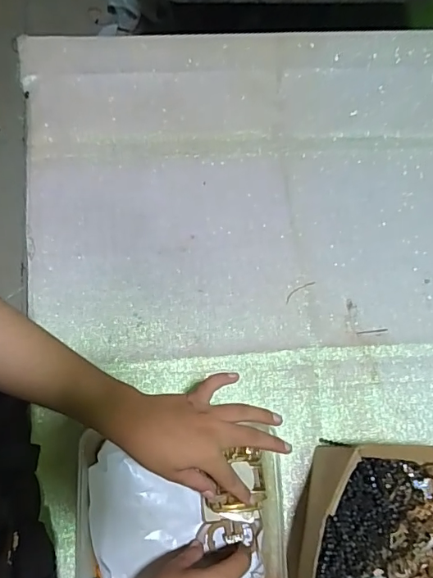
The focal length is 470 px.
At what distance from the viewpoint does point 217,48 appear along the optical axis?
0.649 metres

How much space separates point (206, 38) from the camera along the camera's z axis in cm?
65.3

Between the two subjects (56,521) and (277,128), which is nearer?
(56,521)

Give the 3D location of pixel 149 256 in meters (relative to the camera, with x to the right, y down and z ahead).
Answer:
(-0.083, -0.035, 0.568)

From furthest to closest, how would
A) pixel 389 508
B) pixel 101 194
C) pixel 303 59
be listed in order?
pixel 303 59 → pixel 101 194 → pixel 389 508

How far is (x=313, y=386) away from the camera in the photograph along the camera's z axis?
536mm

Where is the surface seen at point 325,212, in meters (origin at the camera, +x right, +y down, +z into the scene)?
(0.129, -0.087, 0.611)

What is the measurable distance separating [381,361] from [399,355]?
0.076ft

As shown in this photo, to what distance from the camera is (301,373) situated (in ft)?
1.771

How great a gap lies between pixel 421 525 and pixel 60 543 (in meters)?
0.375

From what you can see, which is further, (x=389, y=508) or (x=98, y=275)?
(x=98, y=275)

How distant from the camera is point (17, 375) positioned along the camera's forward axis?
0.339m

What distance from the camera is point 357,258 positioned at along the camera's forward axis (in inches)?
23.28

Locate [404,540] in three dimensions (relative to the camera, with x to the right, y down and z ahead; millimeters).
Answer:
(189, 257, 466)

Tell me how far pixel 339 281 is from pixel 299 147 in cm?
18.1

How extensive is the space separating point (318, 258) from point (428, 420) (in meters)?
0.222

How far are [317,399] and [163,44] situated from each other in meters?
0.483

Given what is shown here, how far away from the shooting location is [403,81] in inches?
26.26

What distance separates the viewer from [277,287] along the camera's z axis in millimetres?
570

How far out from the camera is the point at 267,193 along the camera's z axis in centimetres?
61.4

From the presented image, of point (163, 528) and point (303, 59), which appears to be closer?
point (163, 528)

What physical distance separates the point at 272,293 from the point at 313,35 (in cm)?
34.7

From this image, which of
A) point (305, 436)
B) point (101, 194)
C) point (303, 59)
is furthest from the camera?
point (303, 59)
